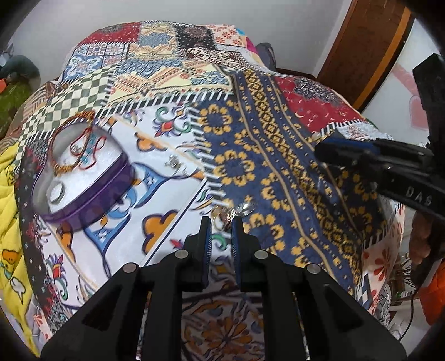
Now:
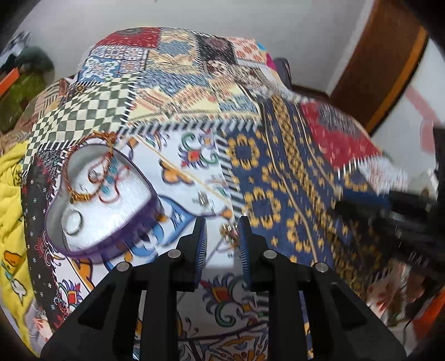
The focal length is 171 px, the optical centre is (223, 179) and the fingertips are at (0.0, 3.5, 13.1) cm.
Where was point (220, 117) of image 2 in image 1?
[191, 90]
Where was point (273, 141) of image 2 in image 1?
[246, 109]
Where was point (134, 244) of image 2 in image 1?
[109, 208]
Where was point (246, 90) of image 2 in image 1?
[219, 67]
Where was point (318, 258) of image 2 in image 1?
[300, 218]
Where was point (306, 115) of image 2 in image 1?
[281, 86]
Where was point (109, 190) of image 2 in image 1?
[88, 159]
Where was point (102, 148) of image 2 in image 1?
[83, 125]
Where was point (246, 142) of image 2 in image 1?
[217, 110]
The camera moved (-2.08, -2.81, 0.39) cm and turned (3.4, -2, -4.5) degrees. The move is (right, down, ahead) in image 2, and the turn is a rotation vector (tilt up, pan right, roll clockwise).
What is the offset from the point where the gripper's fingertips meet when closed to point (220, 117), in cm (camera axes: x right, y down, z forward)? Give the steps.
In image 1: (191, 90)
Lens distortion: too large to triangulate
Estimated depth: about 19.3 cm
Right of the camera: about -0.3 cm
Down from the camera: about -7.3 cm
From the fingertips = (right, down, depth) - fingertips = (-0.3, -7.3, 19.3) - (0.0, 3.5, 13.1) = (-0.3, -10.8, 6.2) cm
Would the fingertips close on that exact spot? no
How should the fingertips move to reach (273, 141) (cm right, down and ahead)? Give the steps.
In image 1: (246, 109)
Lens distortion: too large to triangulate
Estimated depth: about 21.5 cm
Right of the camera: about 6.6 cm
Down from the camera: about -4.9 cm
From the fingertips = (right, down, depth) - fingertips = (6.6, -4.9, 21.5) - (0.0, 3.5, 13.1) = (6.6, -8.4, 8.4) cm
Would the fingertips close on that exact spot? no
